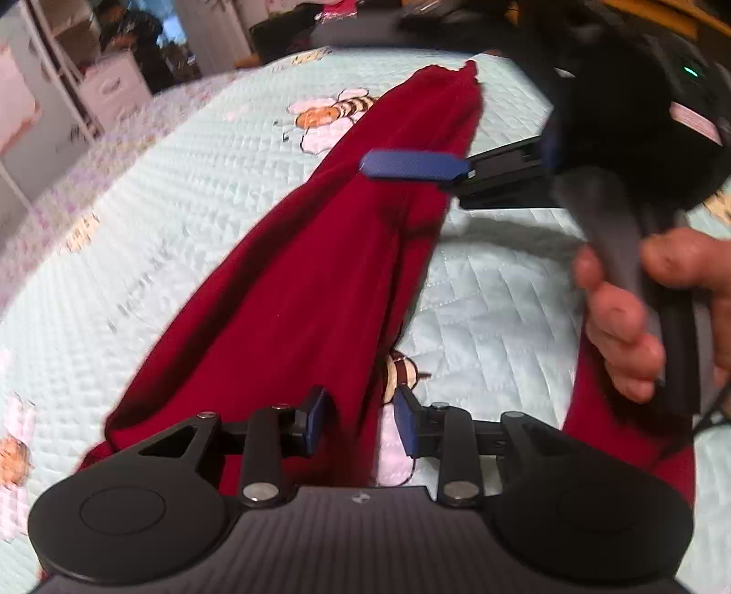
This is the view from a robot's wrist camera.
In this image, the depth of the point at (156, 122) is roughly 0.645 metres.
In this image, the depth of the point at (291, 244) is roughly 0.228 metres.
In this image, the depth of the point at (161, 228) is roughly 0.309 metres.
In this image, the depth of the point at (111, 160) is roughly 0.588 metres.
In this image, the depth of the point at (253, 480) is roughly 0.065 metres.
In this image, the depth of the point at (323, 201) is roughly 0.242 metres.
